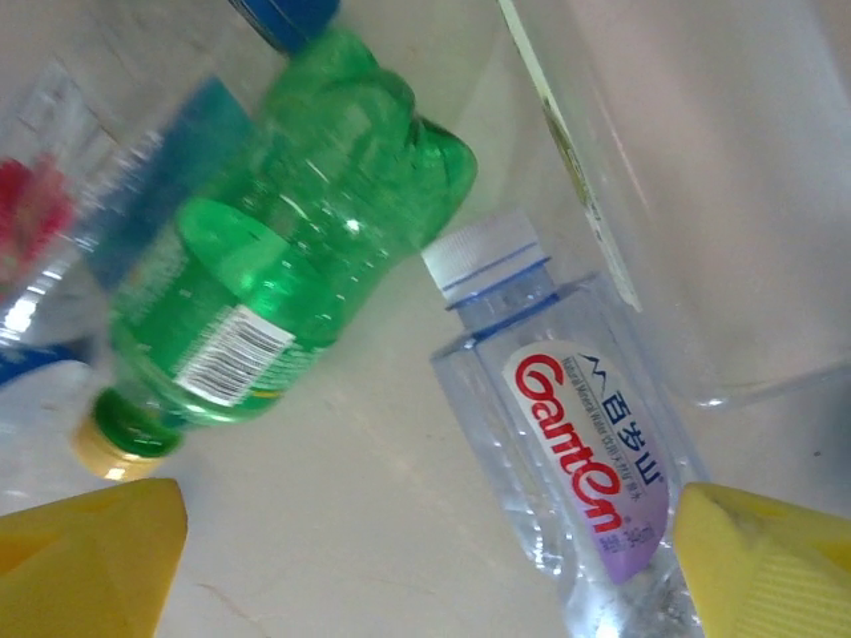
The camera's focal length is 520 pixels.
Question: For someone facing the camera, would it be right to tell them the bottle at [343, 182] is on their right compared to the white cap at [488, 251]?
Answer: yes

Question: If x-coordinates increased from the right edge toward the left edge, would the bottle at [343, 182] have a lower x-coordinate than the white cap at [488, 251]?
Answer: no

